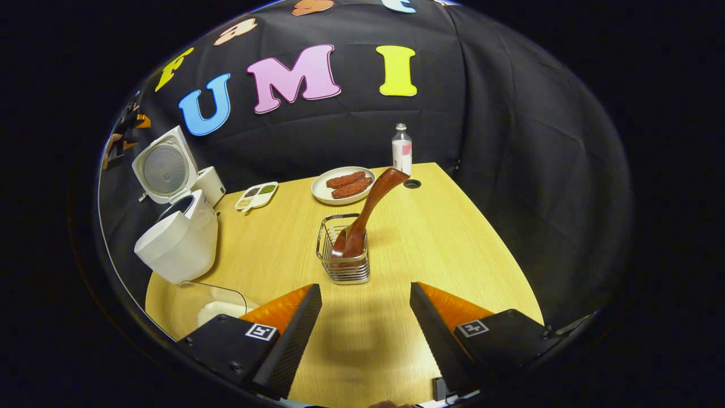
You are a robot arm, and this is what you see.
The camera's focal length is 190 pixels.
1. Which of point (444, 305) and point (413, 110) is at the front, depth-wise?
point (444, 305)
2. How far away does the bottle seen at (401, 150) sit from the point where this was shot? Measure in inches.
19
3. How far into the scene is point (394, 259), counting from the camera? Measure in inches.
13
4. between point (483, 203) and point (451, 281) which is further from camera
point (483, 203)
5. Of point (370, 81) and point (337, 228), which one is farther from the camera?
point (370, 81)
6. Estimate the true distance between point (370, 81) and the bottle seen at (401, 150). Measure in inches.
15
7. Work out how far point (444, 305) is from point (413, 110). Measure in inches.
30
